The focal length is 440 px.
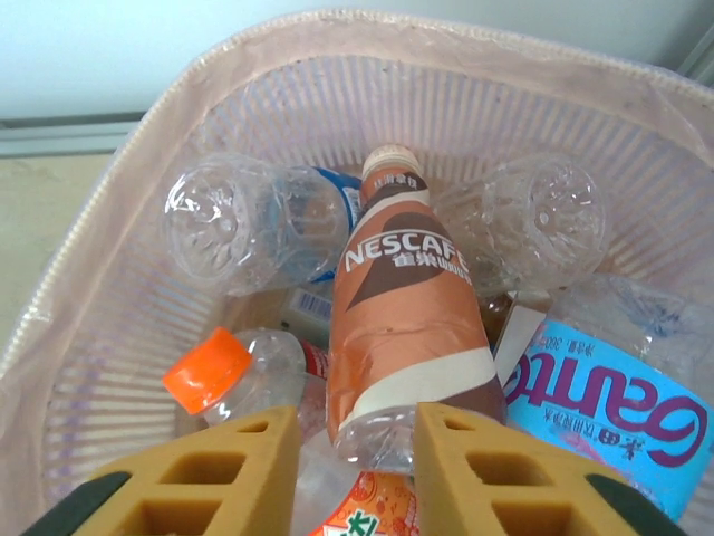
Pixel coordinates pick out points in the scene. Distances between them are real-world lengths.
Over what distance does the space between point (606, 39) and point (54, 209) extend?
2.190 ft

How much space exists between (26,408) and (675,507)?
20.7 centimetres

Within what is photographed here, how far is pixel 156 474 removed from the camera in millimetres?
64

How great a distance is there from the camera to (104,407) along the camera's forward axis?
17.1 centimetres

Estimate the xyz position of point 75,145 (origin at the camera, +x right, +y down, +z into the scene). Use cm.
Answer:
(-36.1, -15.5, 56.4)

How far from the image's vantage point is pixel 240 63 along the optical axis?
0.184 metres

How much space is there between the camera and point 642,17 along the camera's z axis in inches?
17.46

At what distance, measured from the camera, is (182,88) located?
0.178 metres

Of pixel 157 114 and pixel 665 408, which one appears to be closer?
pixel 665 408

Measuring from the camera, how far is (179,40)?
505mm

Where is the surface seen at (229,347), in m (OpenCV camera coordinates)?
(-0.045, 0.030, 0.158)

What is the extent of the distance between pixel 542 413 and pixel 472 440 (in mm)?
82

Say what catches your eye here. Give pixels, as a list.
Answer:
- orange-capped clear bottle (208, 369)

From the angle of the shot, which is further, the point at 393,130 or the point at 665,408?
the point at 393,130

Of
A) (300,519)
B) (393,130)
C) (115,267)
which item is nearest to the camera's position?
(300,519)

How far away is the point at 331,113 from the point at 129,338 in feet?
0.457

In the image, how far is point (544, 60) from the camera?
17.0 cm

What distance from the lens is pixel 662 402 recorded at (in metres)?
0.128
